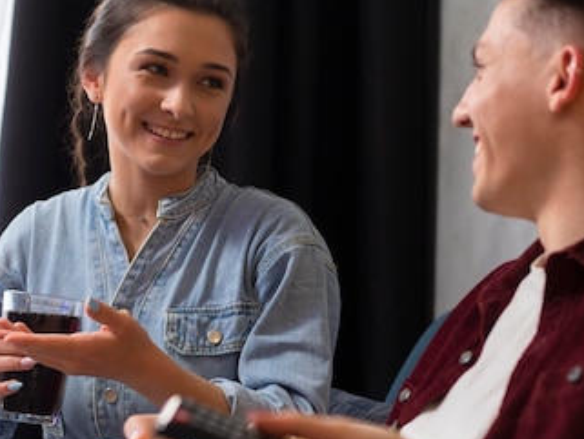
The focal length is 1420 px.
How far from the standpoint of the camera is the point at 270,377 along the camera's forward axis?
2123 mm

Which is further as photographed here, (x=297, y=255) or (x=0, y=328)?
(x=297, y=255)

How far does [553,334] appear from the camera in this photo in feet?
4.94

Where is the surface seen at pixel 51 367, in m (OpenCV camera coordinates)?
(-0.31, 0.19, 1.87)

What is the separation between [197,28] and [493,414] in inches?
41.7

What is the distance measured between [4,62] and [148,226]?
0.94m

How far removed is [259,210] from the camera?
2.33m

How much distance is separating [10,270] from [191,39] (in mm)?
496

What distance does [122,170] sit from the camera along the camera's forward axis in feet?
7.96

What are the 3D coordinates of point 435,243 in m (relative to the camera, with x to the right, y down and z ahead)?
(0.33, 0.05, 3.24)

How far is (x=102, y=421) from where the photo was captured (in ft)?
7.26

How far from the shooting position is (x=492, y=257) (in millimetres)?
2889

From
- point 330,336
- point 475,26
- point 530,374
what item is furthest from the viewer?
point 475,26

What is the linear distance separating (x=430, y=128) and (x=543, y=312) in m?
1.70

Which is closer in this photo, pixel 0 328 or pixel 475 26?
pixel 0 328

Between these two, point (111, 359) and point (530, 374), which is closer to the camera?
point (530, 374)

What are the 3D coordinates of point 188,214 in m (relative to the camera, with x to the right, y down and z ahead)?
(-0.17, -0.01, 2.36)

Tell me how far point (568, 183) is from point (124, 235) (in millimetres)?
1001

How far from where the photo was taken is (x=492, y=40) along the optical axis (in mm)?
1672

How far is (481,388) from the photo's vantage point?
1611 millimetres

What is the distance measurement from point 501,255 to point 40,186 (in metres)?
1.00

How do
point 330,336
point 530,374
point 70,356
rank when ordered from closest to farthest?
point 530,374, point 70,356, point 330,336

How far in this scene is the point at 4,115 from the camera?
3061mm
